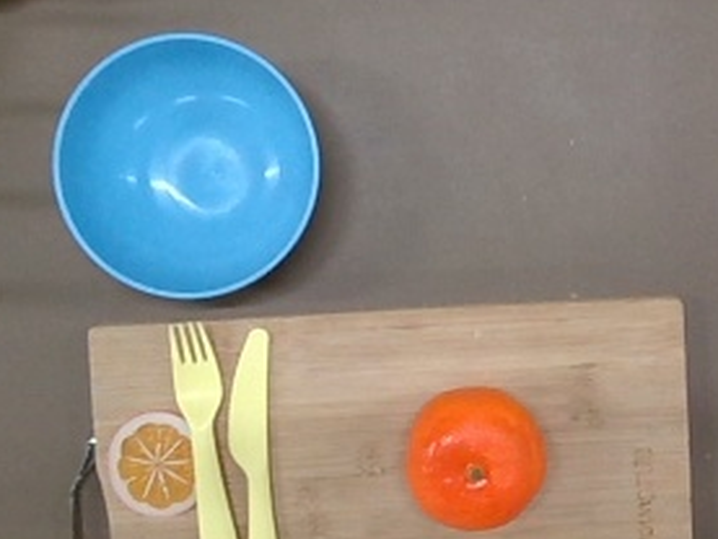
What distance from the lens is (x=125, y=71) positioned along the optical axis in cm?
54.8

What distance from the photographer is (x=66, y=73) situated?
1.946 feet

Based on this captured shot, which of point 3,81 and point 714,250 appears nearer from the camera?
point 714,250

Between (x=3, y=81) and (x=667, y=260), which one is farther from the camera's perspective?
(x=3, y=81)

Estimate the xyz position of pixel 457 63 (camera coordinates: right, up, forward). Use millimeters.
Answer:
(56, 116, 566)

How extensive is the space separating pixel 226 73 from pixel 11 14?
135 mm

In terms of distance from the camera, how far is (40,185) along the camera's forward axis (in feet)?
1.96

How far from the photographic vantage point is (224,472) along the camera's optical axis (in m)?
0.57

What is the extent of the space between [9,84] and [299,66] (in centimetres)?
16.3

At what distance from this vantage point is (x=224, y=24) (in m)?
0.58

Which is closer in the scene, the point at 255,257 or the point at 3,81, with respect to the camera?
the point at 255,257

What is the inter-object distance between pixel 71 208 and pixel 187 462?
15.1 centimetres

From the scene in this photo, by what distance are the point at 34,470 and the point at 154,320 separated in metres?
0.11

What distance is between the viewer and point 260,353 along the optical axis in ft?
1.87

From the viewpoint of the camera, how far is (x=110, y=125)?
56.0 cm

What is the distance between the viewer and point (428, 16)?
0.57m

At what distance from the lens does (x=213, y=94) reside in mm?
564

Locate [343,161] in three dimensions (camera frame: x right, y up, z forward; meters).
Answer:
(-0.007, 0.061, 0.576)

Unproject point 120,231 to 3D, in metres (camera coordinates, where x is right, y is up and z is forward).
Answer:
(-0.125, 0.020, 0.562)

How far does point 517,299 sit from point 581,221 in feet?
0.19

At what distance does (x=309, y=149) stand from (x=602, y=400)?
0.691 feet
